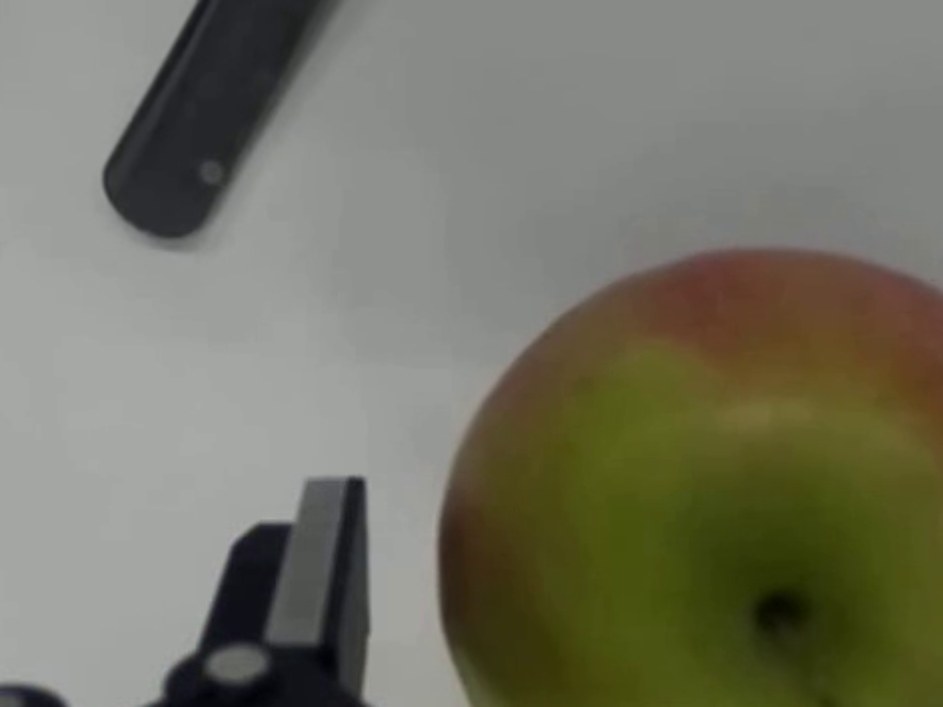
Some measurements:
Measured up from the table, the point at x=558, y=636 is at 0.054 m.
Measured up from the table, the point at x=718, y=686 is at 0.056 m.
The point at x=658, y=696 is 0.056 m above the table.
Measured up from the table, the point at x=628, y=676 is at 0.056 m.
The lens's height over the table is 0.183 m.
